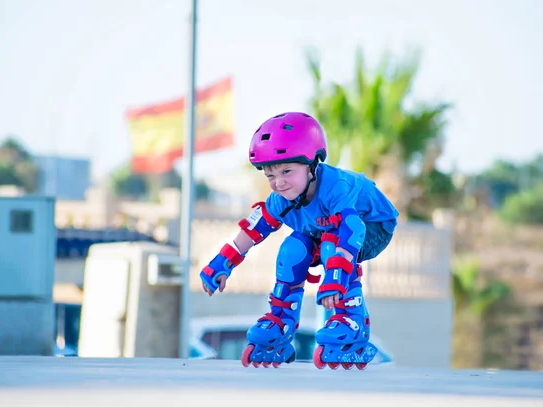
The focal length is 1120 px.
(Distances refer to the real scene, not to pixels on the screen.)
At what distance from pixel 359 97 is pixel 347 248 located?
21968 millimetres

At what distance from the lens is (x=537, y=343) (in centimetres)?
4253

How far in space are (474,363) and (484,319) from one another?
4.73 metres

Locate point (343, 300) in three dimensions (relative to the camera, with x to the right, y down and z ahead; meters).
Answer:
(0.35, 0.48, 5.51)

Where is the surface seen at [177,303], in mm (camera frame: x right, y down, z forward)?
(-906, 964, 10823)

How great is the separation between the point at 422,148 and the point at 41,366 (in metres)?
22.7

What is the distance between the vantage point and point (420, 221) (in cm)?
2762

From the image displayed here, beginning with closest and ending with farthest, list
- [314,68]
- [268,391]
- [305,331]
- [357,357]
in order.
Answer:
[268,391] < [357,357] < [305,331] < [314,68]

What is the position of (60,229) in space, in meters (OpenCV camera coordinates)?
(-4.85, 0.60, 25.78)

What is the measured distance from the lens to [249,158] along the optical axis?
550 centimetres

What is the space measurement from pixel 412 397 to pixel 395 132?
22.9 metres

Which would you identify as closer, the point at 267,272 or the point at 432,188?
the point at 267,272

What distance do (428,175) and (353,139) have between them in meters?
2.46

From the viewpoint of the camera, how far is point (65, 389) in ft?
12.9

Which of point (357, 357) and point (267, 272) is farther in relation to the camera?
point (267, 272)

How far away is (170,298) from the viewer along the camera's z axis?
10.8m

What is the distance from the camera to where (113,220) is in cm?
5043

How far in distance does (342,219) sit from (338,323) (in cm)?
50

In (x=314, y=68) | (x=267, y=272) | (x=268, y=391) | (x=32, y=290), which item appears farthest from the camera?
(x=314, y=68)

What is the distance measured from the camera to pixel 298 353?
12674 millimetres

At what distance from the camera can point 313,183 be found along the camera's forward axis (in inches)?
221

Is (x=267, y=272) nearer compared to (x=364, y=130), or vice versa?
(x=267, y=272)

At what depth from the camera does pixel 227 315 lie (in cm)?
2146
